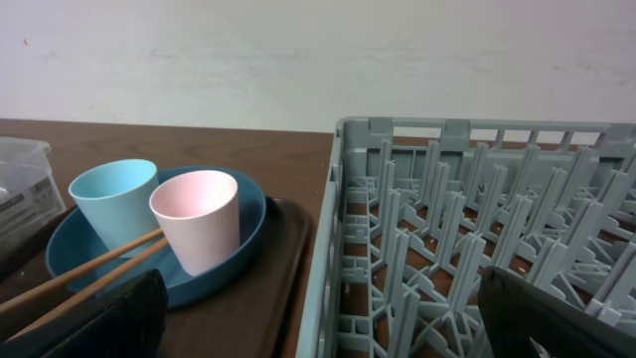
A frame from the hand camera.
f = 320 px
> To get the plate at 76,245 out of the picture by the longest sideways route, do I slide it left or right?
Right.
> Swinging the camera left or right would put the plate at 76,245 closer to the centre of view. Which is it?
Left.
